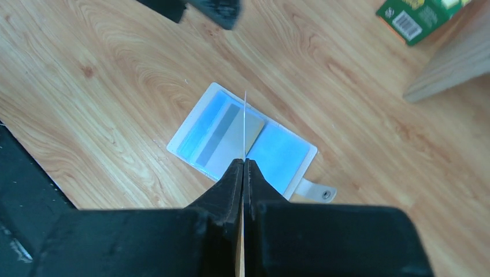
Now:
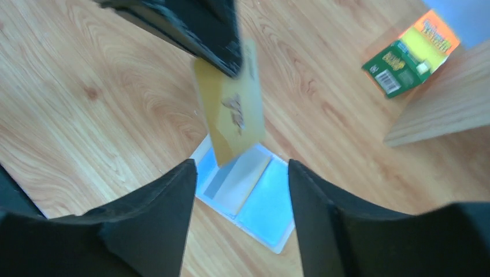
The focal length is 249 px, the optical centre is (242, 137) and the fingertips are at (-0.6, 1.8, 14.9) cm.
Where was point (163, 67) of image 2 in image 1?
[151, 38]
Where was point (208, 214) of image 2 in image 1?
[202, 181]
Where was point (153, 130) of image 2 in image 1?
[145, 101]
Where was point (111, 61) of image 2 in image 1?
[103, 39]
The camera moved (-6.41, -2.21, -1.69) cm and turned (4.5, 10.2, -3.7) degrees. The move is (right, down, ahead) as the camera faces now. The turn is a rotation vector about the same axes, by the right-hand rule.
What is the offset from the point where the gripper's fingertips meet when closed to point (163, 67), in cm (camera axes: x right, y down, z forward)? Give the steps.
Same point in image 1: (151, 38)
Lens distortion: small
Corrected for the turn = (151, 38) rotated by (-4.5, -10.2, 3.7) degrees = (107, 46)
Shift in x = 107 - 163 = -56 px
Pixels from centre = 107 - 242 = -135 px
Depth = (focal length * move right - pixels from centre * move ahead) / shift = (249 * (-6.41) - (-135) * (-1.69)) / (-56) = (-1596.09 - 228.15) / (-56) = -1824.24 / (-56) = 32.6 cm
Right of the camera ~ -10.5 cm
Down from the camera ~ -9.3 cm
Offset = (right, down, depth) - fingertips = (-10.5, -9.3, 32.6) - (-0.6, 1.8, 14.9) = (-9.9, -11.1, 17.7) cm
Between the fingers? no
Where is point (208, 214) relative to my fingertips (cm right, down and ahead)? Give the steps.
Same point in image 1: (202, 181)
Lens distortion: small
Corrected for the turn = (202, 181) rotated by (-4.5, -10.2, 3.7) degrees = (150, 200)
Shift in x = 150 - 208 = -58 px
Pixels from centre = 150 - 242 = -92 px
Depth = (focal length * move right - pixels from centre * move ahead) / shift = (249 * (-6.41) - (-92) * (-1.69)) / (-58) = (-1596.09 - 155.48) / (-58) = -1751.57 / (-58) = 30.2 cm
Right of the camera = (x - centre x) * depth / focal length = (208 - 242) * 30.2 / 249 = -4.1 cm
Down from the camera = (y - centre y) * depth / focal length = (214 - 137) * 30.2 / 249 = 9.3 cm
Offset = (right, down, depth) - fingertips = (-4.1, 9.3, 30.2) - (-0.6, 1.8, 14.9) = (-3.5, 7.5, 15.3) cm
Between the fingers? no
